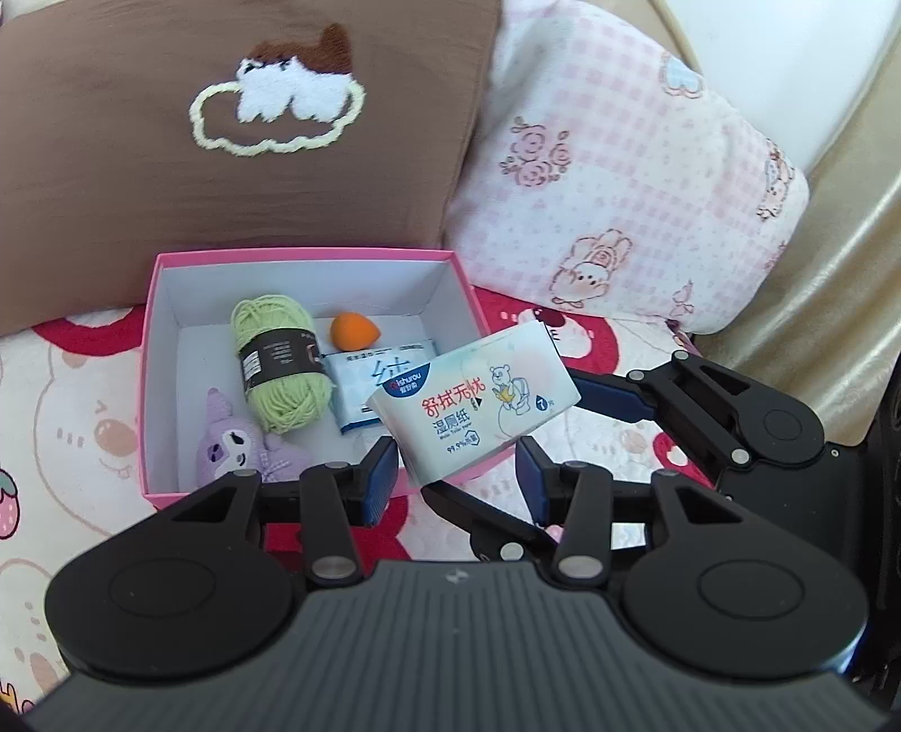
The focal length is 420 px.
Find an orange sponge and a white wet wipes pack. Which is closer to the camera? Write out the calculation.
Orange sponge: at (352, 333), depth ≈ 41.4 cm
White wet wipes pack: at (473, 406), depth ≈ 16.0 cm
Comparison: 16.0 < 41.4
Closer: white wet wipes pack
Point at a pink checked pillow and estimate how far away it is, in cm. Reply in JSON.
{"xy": [620, 169], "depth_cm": 43.7}
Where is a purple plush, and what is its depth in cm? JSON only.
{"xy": [237, 451], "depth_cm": 30.1}
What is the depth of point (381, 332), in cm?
44.4
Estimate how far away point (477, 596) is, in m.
0.054
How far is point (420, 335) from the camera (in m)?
0.477
